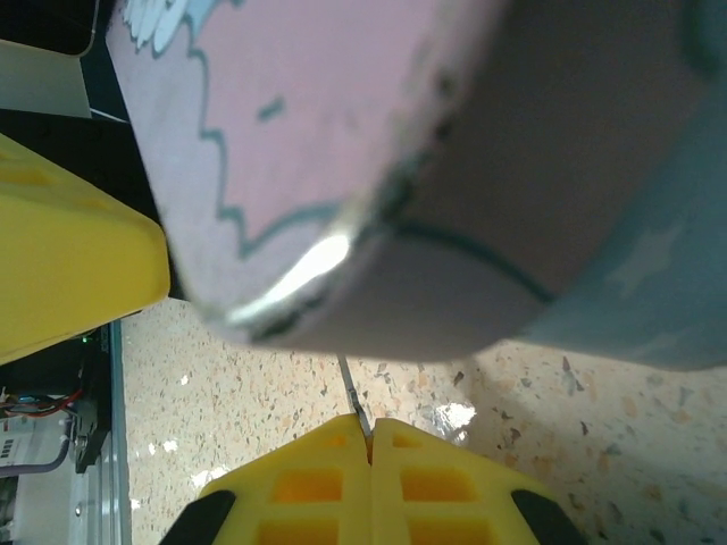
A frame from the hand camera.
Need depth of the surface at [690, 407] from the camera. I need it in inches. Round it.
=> It's roughly 3 in from the lens.
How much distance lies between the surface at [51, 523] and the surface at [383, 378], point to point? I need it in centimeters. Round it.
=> Around 52 cm, point to point.
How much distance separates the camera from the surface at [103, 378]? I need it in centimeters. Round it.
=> 38 cm, roughly.
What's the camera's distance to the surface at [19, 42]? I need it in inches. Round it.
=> Somewhere near 5 in.
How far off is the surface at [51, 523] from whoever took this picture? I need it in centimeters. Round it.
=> 46 cm from the camera.
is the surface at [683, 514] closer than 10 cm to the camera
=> yes
